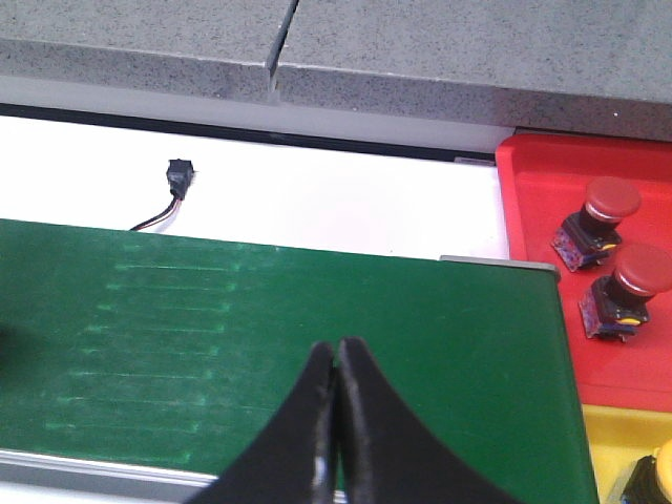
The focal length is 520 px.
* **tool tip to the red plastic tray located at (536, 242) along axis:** 31 cm
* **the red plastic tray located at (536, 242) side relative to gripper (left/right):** right
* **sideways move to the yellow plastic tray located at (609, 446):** 17 cm right
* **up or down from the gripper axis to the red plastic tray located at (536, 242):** down
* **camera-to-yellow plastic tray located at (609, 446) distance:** 34 cm
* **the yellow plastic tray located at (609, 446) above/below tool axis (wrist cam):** 17 cm down
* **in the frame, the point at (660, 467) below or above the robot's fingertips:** below
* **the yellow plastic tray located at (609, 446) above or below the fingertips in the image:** below
